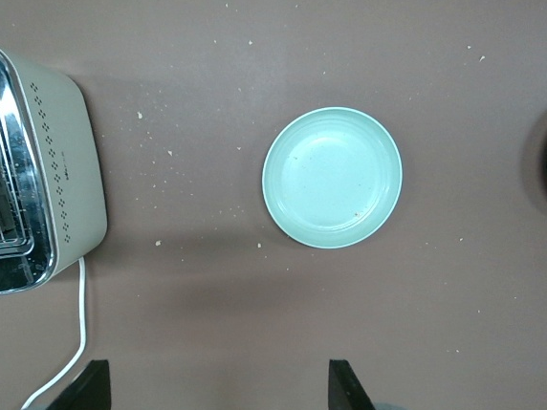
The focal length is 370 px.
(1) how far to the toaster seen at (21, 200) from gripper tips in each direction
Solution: 20 cm to the left, 7 cm up, 20 cm forward
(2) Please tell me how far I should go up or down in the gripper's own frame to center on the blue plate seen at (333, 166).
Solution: 12 cm up
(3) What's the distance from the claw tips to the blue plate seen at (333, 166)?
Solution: Approximately 42 cm
